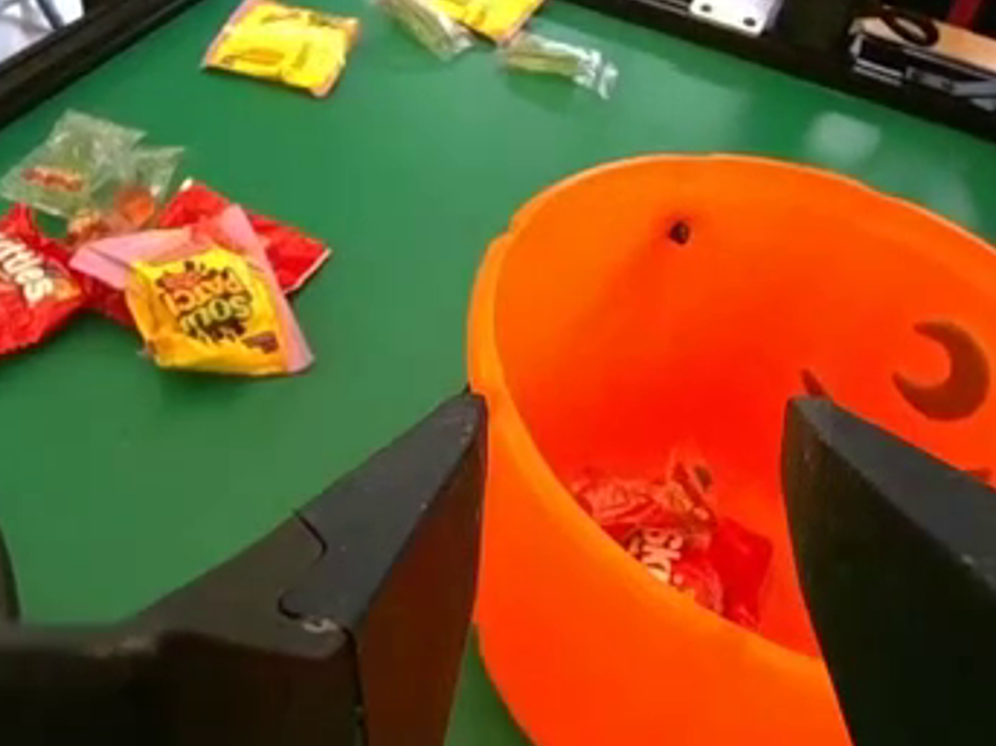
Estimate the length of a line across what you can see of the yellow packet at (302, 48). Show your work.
Actual span: about 7.5 cm
Edges: (225, 28), (345, 60)
Apparent span = sqrt((345 - 225)^2 + (60 - 28)^2) = 124 px
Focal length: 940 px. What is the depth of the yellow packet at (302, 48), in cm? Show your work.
Depth = focal length * actual span / apparent span = 940 * 7.5 / 124 = 56.9 cm
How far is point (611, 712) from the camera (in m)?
0.21
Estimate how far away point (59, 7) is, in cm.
212.2
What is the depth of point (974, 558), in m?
0.07
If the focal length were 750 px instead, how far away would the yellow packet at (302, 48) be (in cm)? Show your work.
Depth = focal length * actual span / apparent span = 750 * 7.5 / 124 = 45.4 cm
